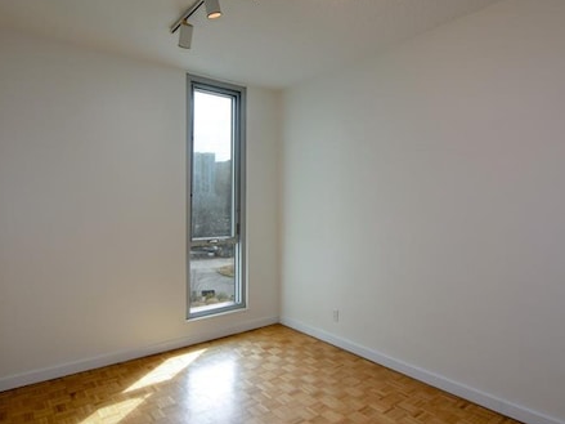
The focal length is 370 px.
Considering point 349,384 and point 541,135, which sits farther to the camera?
point 349,384

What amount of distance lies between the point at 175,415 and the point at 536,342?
2391 millimetres

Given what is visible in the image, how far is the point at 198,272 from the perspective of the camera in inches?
158

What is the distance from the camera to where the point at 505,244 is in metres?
2.65

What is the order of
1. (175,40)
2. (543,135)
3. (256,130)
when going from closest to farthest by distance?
(543,135)
(175,40)
(256,130)

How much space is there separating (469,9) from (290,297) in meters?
3.28

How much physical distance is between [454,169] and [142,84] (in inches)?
112

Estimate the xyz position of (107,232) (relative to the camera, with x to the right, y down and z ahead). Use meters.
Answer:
(-1.58, 0.18, 3.28)

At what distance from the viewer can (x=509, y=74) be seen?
8.41 ft

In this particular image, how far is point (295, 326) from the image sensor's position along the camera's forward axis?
4.38 meters

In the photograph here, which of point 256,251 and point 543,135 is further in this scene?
point 256,251

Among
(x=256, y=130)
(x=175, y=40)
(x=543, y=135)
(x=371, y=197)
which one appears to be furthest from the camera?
(x=256, y=130)

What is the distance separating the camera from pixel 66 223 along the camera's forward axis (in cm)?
307

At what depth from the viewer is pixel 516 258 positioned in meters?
2.60

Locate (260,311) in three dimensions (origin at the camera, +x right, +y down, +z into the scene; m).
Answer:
(-0.27, 1.15, 4.45)

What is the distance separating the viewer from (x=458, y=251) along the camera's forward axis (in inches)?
114

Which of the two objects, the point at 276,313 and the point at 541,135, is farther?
the point at 276,313

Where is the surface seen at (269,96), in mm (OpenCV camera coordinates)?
(-164, -1408, 4427)

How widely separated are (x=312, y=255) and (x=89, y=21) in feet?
9.91

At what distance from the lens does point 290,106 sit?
4.36m

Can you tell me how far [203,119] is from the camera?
3.96 meters

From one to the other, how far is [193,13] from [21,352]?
291cm

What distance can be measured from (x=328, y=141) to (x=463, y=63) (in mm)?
1465
